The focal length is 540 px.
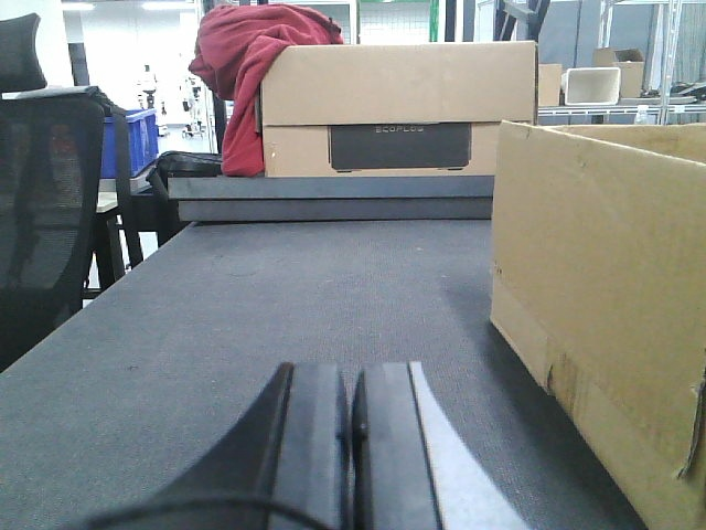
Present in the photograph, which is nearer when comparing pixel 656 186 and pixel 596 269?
pixel 656 186

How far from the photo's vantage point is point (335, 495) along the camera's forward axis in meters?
0.069

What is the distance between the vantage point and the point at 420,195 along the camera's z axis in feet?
3.097

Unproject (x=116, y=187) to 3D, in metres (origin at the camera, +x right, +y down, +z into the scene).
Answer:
(-0.562, -0.134, 1.381)

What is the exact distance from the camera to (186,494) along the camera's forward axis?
2.59 inches

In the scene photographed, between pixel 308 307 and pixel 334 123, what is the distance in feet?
1.397

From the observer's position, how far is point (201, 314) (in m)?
0.593

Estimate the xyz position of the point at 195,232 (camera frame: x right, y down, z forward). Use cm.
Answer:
(-24.4, -1.3, 92.4)

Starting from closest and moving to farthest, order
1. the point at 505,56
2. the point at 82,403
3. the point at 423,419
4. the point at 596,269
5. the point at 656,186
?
the point at 423,419, the point at 656,186, the point at 596,269, the point at 82,403, the point at 505,56

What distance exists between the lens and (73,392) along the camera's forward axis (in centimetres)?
44.4

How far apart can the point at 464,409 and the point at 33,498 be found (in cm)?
28.9

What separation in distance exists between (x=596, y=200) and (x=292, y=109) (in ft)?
2.209

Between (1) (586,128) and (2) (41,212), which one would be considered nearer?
(1) (586,128)

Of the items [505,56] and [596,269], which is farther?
[505,56]

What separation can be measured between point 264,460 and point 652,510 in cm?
29.3

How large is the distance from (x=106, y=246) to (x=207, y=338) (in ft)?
2.992

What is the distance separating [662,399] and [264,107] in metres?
0.774

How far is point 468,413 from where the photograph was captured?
402mm

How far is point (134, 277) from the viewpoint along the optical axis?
0.718m

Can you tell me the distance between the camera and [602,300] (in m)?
0.319

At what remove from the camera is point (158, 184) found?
1.369 m

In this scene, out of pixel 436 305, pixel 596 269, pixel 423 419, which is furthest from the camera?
pixel 436 305

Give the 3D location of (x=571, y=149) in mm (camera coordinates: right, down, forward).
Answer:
(147, -58, 348)
